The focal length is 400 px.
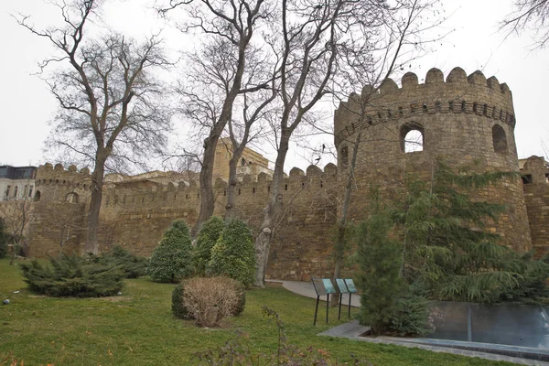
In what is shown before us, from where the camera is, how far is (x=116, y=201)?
26.8 metres

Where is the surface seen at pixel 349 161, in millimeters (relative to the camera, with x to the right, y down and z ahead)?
(2801, -798, 15016)

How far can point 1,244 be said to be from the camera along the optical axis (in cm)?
2073

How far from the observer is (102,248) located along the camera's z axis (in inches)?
1042

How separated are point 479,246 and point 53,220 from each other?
25807mm

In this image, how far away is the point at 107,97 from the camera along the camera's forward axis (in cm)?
1966

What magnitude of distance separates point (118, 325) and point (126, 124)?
14.4 m

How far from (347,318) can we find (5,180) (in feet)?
173

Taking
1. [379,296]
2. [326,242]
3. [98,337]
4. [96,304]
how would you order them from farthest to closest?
[326,242] > [96,304] > [379,296] > [98,337]

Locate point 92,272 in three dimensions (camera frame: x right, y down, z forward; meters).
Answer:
(-4.39, 2.15, 9.77)

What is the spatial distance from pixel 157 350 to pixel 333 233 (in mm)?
7183

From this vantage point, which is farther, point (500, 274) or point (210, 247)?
point (210, 247)

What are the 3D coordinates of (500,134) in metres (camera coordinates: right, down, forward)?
(7.98, -1.69, 14.26)

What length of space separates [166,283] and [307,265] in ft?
21.9

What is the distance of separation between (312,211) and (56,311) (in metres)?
12.8

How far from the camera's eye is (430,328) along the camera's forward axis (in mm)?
7117

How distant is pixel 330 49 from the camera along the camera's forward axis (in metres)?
13.3

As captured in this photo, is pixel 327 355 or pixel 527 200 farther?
pixel 527 200

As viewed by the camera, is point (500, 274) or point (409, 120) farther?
point (409, 120)

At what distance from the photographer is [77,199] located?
28.2m

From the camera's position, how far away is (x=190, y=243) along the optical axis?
14.4 m

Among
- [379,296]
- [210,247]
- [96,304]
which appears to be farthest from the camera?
[210,247]

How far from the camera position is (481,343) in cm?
617
